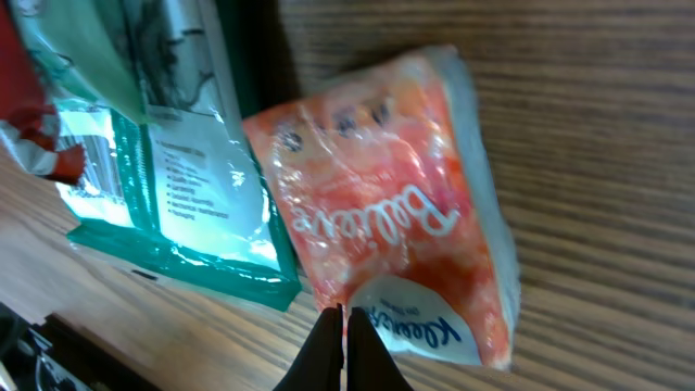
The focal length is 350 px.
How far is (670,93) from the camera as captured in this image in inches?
2.67

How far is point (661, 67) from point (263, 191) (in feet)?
0.336

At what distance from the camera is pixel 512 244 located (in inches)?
3.58

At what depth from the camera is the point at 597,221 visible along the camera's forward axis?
0.270ft

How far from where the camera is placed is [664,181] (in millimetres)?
74

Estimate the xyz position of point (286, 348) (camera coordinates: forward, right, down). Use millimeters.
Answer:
(170, -28, 74)

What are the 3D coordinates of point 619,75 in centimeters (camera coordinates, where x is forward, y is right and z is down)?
(7.0, 5.6, -2.4)

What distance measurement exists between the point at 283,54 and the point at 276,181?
0.042 m

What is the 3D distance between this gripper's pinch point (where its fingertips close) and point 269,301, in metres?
0.046

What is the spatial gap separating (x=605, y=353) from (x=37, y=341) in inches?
17.93

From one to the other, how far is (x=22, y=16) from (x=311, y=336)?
0.107m

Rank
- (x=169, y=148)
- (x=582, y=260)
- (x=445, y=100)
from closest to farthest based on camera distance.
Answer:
1. (x=445, y=100)
2. (x=582, y=260)
3. (x=169, y=148)

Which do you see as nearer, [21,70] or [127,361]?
[21,70]

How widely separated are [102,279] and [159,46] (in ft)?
0.699

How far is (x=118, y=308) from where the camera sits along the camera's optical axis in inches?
10.26

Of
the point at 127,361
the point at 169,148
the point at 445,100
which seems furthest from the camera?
the point at 127,361

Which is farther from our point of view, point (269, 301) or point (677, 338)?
point (269, 301)

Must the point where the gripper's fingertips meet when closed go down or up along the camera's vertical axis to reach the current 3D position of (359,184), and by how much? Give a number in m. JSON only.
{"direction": "up", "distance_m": 0.037}

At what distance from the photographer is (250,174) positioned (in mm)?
113

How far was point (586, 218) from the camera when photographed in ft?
0.274

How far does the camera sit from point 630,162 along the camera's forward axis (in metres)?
0.075

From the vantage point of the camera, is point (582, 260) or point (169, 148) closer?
point (582, 260)

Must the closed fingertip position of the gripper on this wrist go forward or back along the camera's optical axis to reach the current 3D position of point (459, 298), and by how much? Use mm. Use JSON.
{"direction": "back", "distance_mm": 17}

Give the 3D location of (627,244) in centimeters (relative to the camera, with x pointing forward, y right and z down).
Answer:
(8.1, 6.6, 1.2)

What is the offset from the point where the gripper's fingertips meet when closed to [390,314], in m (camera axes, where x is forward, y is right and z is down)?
(-0.005, 0.012, -0.004)

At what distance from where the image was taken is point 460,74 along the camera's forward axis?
7.3 cm
